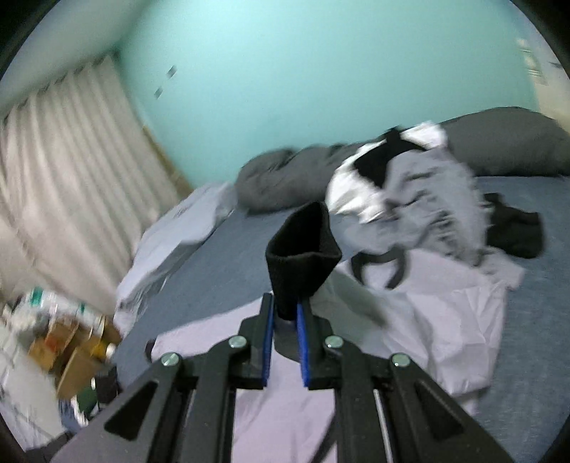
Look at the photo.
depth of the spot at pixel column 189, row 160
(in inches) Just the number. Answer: 62.7
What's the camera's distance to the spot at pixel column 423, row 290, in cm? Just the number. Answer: 38.8
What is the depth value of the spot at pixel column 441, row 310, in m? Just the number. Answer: 0.329
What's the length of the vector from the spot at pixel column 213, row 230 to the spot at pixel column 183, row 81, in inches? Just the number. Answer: 43.6
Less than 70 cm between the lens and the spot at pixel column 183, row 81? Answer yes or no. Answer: No.
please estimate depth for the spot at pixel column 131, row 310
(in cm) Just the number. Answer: 88.1
